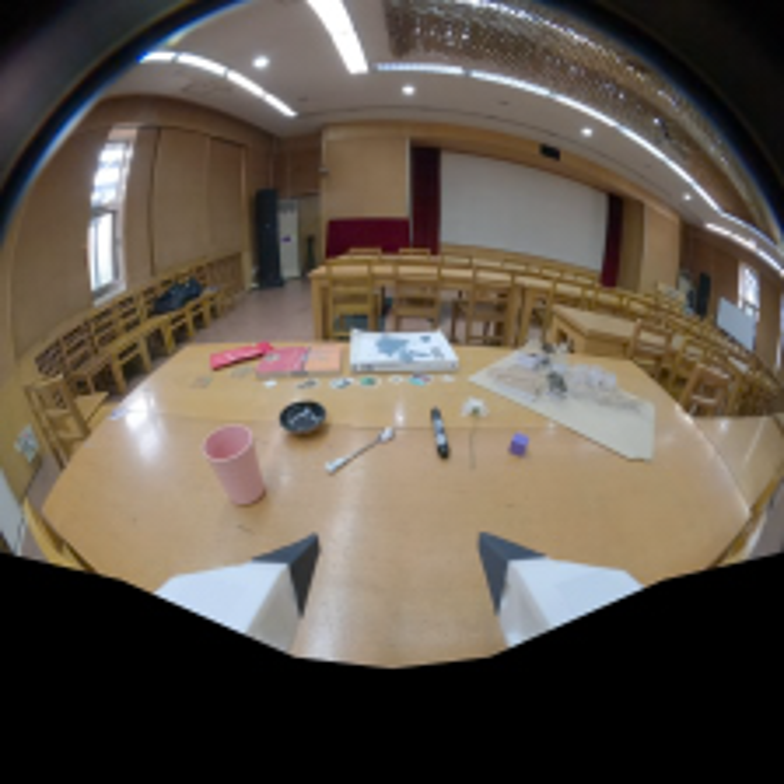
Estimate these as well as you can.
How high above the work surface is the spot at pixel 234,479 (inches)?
2.4
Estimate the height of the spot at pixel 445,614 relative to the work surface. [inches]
0.0
